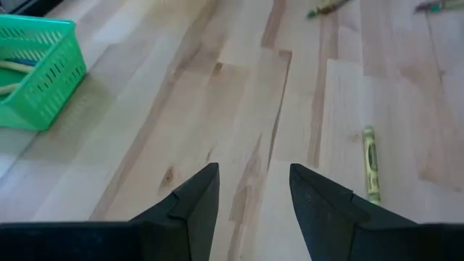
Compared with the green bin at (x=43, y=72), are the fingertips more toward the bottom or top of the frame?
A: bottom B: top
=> A
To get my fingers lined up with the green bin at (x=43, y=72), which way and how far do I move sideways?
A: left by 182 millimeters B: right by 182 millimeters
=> A
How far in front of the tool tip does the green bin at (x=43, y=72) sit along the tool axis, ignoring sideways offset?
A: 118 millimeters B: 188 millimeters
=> A
